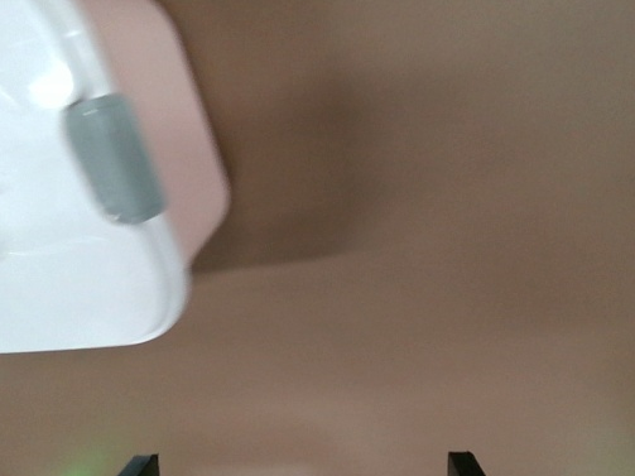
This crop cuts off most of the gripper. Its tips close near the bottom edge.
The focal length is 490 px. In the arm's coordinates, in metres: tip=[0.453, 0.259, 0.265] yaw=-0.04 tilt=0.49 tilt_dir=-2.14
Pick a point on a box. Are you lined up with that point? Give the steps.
Box: pixel (17, 207)
Going straight down, the gripper lands at: (405, 192)
Offset right in the picture ≈ -0.211 m
Offset up in the picture ≈ 0.030 m, after correcting for the viewing angle (in raw pixels, the point is below the landing spot)
Picture right, in the arm's axes = (cos(yaw), sin(yaw)) = (cos(-0.04), sin(-0.04)) = (0.999, -0.040)
Picture up, in the arm's axes = (-sin(yaw), cos(yaw)) = (0.040, 0.999)
Move = offset right × picture right + offset up × picture up = -0.211 × (0.999, -0.040) + 0.030 × (0.040, 0.999) = (-0.210, 0.038) m
New position = tip + move = (0.453, 0.259) + (-0.210, 0.038) = (0.243, 0.297) m
Length of the move = √((-0.210)² + 0.038²) = 0.213 m
Lined up (within 0.02 m)? 0.213 ≥ 0.02, so no
